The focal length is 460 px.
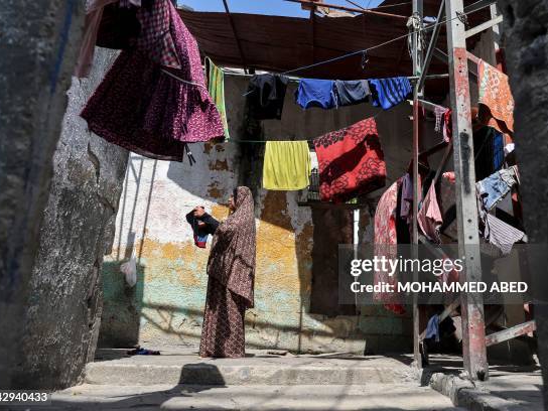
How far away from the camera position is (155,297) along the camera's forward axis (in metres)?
6.82

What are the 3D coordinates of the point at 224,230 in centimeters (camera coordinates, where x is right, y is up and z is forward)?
(-57, -28, 531)

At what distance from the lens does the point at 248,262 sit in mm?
5316

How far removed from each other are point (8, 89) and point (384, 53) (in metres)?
6.03

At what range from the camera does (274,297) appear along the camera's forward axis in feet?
22.6

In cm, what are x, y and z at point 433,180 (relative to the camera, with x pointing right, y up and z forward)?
(163, 25, 468)

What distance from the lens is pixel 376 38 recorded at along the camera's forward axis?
623 cm

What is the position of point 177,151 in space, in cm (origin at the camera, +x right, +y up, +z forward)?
(-77, 43, 370)

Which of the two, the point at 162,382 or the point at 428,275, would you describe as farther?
the point at 428,275

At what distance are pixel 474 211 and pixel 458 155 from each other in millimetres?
494

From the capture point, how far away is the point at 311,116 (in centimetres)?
761

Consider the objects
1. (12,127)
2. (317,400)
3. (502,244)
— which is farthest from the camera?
(502,244)

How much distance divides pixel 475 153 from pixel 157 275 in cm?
466

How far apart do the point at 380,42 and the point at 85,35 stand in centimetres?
458

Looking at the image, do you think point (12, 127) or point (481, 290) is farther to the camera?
point (481, 290)

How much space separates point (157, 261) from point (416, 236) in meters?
3.95

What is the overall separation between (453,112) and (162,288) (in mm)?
4751

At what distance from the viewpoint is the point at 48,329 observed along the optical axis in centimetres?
331

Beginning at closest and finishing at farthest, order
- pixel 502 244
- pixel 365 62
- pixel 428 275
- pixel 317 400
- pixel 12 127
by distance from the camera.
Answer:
pixel 12 127, pixel 317 400, pixel 502 244, pixel 428 275, pixel 365 62

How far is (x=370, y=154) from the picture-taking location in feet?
20.1

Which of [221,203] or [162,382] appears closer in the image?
[162,382]

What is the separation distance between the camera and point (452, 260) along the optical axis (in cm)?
433

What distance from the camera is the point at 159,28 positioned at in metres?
2.92
